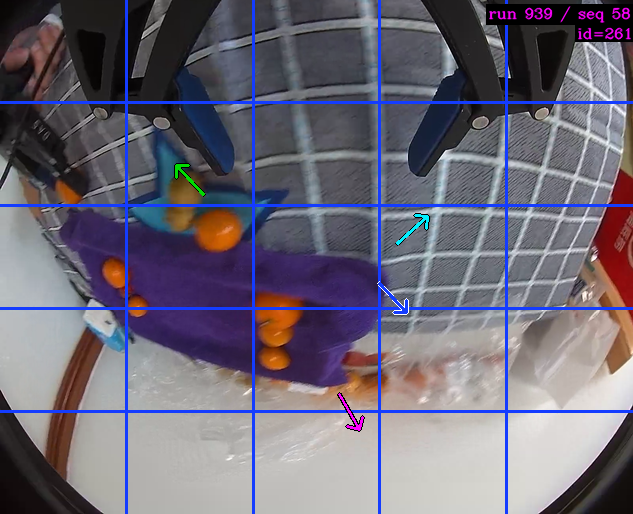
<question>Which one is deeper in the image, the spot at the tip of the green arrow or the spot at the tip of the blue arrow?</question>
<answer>It's the spot at the tip of the blue arrow.</answer>
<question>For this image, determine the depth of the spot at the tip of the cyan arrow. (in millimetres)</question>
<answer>Depth: 153 millimeters.</answer>
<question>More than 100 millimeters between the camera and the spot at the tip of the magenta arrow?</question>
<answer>Yes</answer>
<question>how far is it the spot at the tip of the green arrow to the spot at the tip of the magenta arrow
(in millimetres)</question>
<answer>Just about 460 millimeters.</answer>
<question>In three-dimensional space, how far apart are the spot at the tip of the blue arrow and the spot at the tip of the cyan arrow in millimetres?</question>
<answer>roughly 106 millimeters</answer>
